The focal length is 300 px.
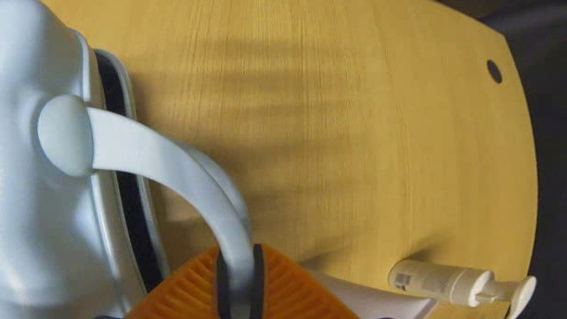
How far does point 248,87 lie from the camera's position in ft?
0.913

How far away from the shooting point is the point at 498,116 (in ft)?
1.413

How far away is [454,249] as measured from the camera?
13.32 inches

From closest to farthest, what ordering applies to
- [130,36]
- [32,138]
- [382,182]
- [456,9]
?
[32,138], [130,36], [382,182], [456,9]

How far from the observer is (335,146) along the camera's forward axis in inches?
11.80

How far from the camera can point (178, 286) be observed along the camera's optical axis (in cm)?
10.5

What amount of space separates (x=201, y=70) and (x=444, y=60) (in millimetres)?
370

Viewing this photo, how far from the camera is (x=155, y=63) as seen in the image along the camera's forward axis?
0.251 metres

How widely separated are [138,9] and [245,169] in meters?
0.226

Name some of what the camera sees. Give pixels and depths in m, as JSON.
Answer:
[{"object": "table", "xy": [303, 96], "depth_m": 0.297}]

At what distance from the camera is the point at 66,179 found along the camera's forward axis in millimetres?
108

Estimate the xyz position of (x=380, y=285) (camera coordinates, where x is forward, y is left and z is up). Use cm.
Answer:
(29.1, -10.9, -15.9)

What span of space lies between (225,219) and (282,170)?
0.157m

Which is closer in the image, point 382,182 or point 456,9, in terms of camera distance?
point 382,182

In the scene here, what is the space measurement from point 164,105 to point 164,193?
0.091 metres

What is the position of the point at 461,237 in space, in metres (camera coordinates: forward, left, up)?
(0.346, -0.248, -0.128)

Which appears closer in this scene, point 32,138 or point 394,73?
point 32,138

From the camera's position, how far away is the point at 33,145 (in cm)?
9.3
